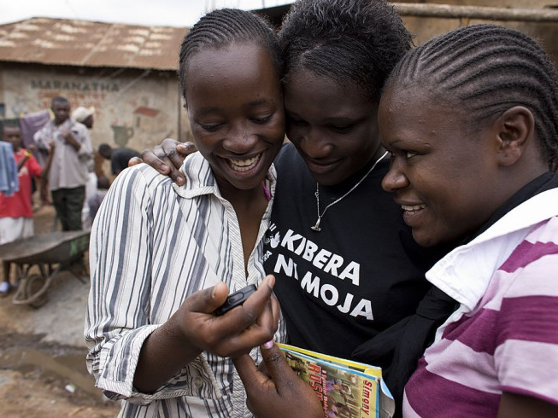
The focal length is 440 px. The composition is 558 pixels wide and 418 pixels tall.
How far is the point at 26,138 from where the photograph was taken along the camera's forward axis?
37.8ft

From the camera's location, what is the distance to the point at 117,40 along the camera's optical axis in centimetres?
1277

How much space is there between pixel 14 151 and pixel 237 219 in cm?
760

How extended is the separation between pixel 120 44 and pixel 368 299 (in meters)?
13.0

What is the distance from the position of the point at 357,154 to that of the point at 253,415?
37.6 inches

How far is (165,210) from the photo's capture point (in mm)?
1400

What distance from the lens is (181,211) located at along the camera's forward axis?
1.43 metres

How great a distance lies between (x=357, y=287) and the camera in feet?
4.59

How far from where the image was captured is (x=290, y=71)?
1.41 meters

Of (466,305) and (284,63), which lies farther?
(284,63)

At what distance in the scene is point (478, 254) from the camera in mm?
1036

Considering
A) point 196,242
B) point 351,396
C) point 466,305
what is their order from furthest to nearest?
point 196,242
point 351,396
point 466,305

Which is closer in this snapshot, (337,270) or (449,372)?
(449,372)

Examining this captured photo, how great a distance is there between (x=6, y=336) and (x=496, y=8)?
6.22 metres

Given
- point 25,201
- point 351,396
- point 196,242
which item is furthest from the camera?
point 25,201

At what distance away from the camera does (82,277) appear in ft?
21.7

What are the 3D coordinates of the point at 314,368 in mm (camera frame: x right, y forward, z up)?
(102, 1256, -452)

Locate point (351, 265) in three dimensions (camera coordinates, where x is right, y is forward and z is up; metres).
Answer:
(0.24, 1.43, -0.18)

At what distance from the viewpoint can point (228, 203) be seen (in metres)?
1.53

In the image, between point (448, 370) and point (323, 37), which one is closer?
point (448, 370)

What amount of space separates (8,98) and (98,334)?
13035 millimetres

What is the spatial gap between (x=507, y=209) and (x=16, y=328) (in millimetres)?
6024

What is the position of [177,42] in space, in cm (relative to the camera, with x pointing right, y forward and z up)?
(-294, 1291, 483)
